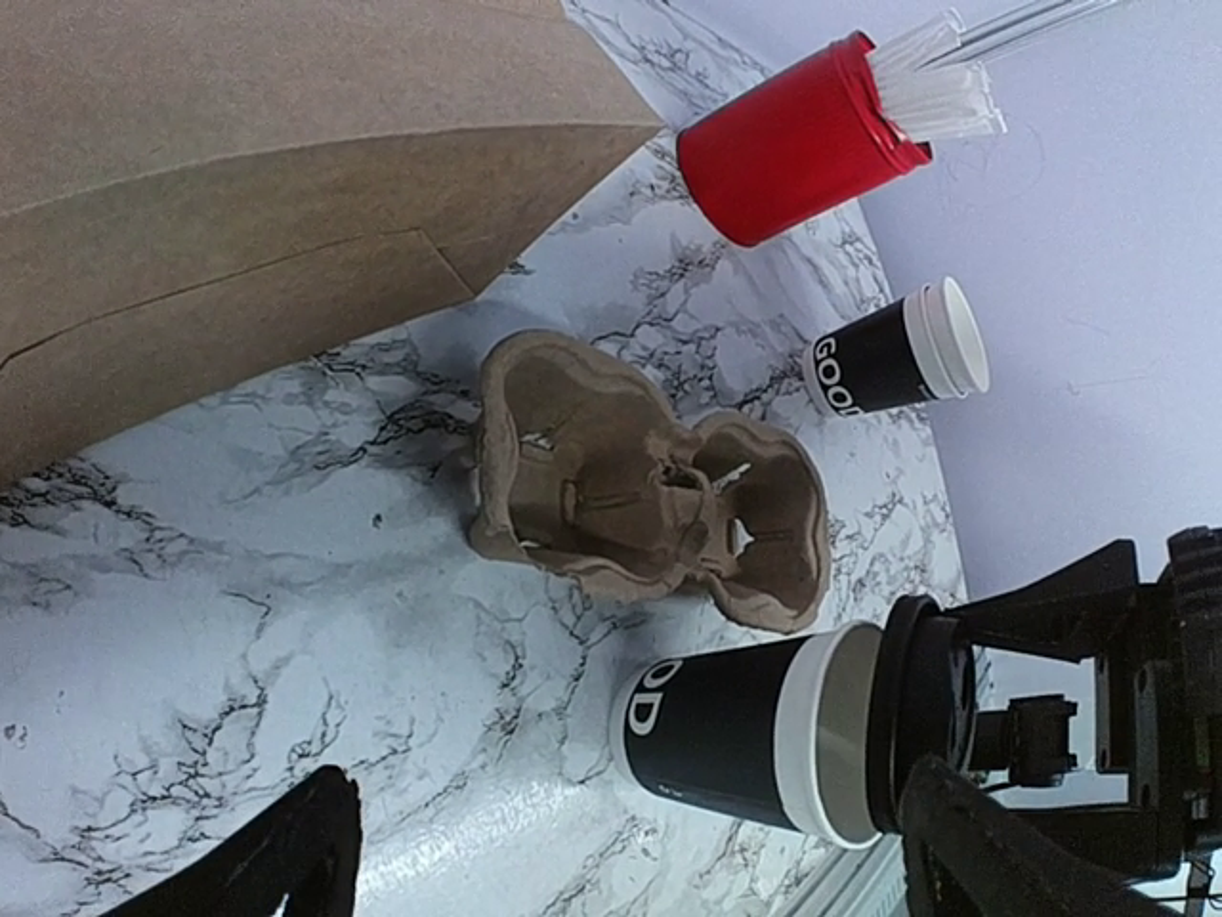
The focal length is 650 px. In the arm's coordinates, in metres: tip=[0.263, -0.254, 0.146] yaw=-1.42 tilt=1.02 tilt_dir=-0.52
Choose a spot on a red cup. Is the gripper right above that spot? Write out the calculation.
Red cup: pixel (799, 144)
Going straight down, the gripper lands at: (330, 724)
Error right in the picture ≈ 0.211 m
Error up in the picture ≈ 0.329 m
Picture right, in the arm's axes = (cos(yaw), sin(yaw)) = (cos(-1.42), sin(-1.42)) = (0.150, -0.989)
Picture up, in the arm's axes = (-sin(yaw), cos(yaw)) = (0.989, 0.150)
Move = error right × picture right + error up × picture up = 0.211 × (0.150, -0.989) + 0.329 × (0.989, 0.150) = (0.357, -0.159) m
Target = tip + move = (0.263, -0.254) + (0.357, -0.159) = (0.620, -0.413) m
Distance to move = √(0.357² + (-0.159)²) = 0.391 m
Lined up (within 0.02 m)? 0.391 ≥ 0.02, so no
